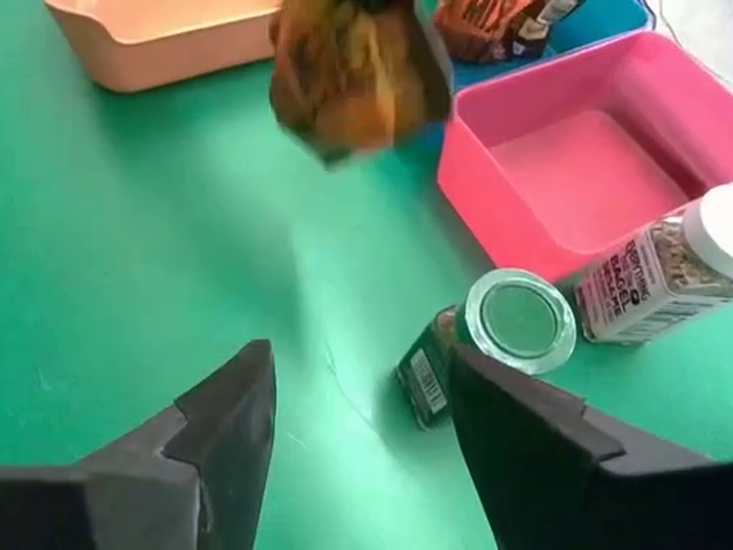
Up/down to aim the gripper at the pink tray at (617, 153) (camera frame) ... Up
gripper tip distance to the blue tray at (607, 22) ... 39.9 cm
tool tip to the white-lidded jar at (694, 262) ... 20.8 cm
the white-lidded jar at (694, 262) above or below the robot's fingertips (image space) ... Above
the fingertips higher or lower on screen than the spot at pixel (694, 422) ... Higher
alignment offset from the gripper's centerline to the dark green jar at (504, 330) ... Right by 5.9 cm and down by 3.0 cm
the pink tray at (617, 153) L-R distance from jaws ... Right by 21.7 cm
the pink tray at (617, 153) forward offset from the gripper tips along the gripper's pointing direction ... 29.3 cm
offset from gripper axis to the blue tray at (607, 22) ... Right by 20.7 cm and up by 10.5 cm
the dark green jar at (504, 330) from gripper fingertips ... 9.9 cm
